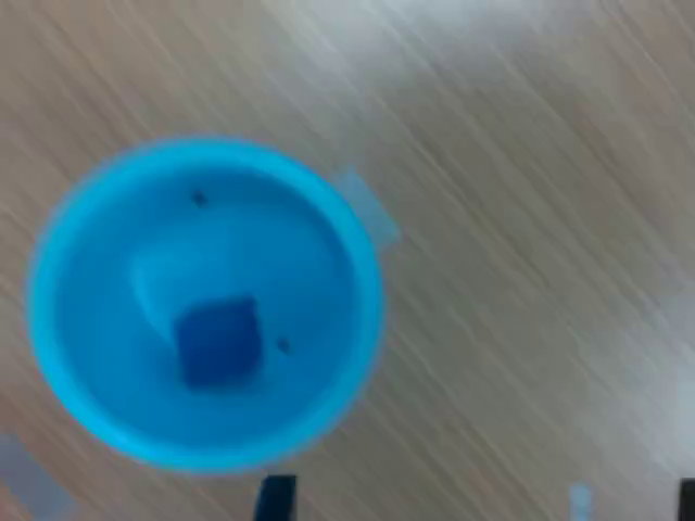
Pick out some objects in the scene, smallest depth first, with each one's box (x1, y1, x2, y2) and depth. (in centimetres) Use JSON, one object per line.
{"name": "blue bowl", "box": [27, 138, 384, 472], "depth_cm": 24.6}
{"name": "clear tape piece", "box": [333, 169, 402, 251], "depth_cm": 25.9}
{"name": "clear tape piece", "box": [0, 434, 74, 521], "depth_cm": 27.8}

